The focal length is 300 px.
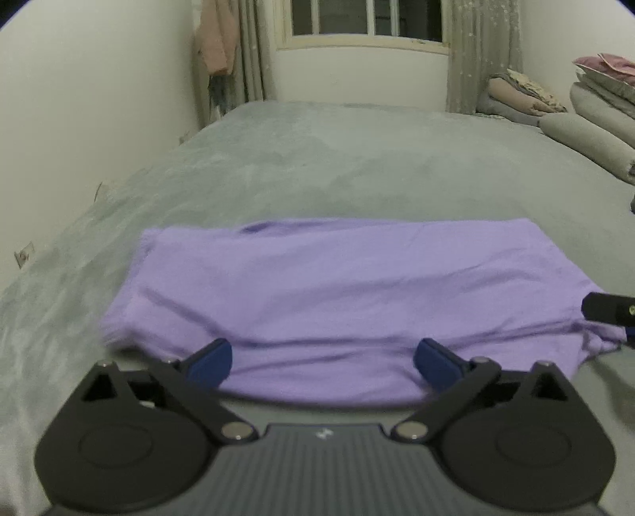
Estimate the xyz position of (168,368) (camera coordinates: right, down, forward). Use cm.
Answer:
(-5.2, 3.2, 8.5)

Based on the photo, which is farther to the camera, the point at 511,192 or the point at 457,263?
the point at 511,192

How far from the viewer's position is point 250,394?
130mm

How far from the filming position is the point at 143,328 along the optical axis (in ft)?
0.441

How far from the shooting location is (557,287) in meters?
0.177

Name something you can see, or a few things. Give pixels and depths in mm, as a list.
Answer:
- purple garment [349, 286]: 184 mm

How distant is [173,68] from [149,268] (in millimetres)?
1995

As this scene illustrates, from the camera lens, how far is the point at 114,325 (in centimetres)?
13.8

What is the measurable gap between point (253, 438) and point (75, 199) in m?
1.243

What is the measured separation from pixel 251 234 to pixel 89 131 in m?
1.217

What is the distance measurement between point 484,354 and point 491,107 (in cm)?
230.5

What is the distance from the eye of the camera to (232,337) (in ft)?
0.501

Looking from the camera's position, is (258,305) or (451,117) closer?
(258,305)

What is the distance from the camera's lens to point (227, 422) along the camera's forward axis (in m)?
0.065

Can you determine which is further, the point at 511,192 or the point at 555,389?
the point at 511,192

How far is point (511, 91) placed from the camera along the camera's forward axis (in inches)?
57.01

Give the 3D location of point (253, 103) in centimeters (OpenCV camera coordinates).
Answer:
(-32.6, -77.3, 116.1)

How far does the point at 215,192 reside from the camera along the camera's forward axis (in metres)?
0.327
